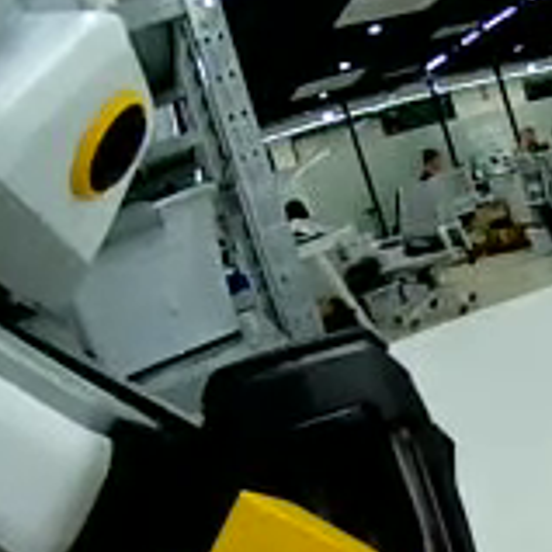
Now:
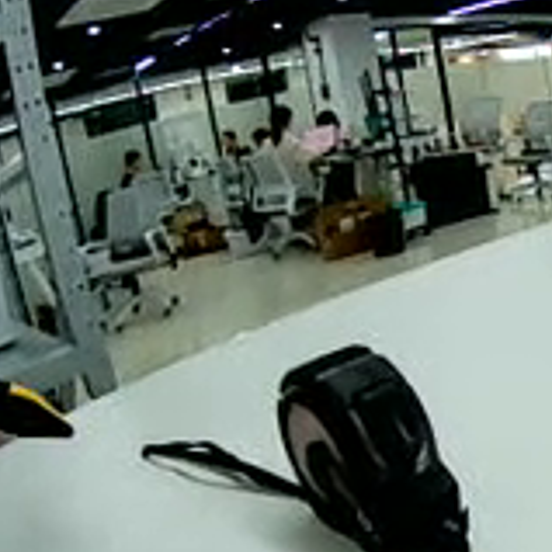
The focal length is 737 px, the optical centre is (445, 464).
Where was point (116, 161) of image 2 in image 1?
[413, 159]
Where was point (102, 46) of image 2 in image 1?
[387, 46]
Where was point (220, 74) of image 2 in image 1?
[515, 73]
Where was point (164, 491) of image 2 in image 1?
hidden
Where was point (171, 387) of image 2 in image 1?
hidden
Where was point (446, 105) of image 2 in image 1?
out of view
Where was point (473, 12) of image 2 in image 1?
out of view
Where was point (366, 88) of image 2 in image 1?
out of view
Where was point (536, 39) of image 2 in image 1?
out of view
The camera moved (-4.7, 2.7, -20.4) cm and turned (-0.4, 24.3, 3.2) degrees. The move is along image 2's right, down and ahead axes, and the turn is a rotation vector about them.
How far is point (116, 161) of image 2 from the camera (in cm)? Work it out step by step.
Same point in image 1: (413, 159)
Lens distortion: too large to triangulate
Estimated depth ≈ 496.6 cm
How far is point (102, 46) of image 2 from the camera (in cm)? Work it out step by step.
Same point in image 1: (387, 46)
Lens distortion: too large to triangulate
Estimated depth ≈ 475.0 cm
